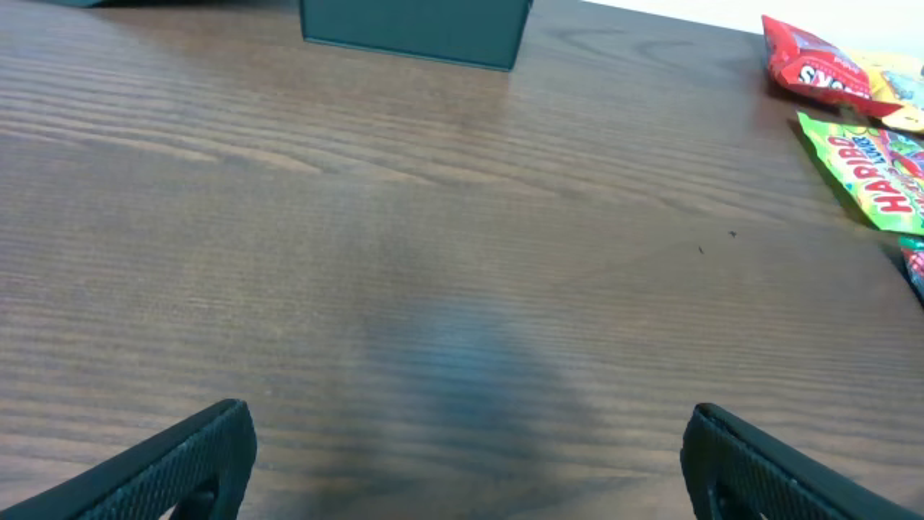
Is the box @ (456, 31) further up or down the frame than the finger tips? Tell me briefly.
In the frame, the box @ (456, 31) appears further up.
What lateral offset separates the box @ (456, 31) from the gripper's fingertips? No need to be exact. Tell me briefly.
Maybe 7 mm left.
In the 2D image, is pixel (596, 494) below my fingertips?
Yes.
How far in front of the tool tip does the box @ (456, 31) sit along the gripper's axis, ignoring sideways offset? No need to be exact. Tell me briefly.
Roughly 363 mm ahead of the tips.
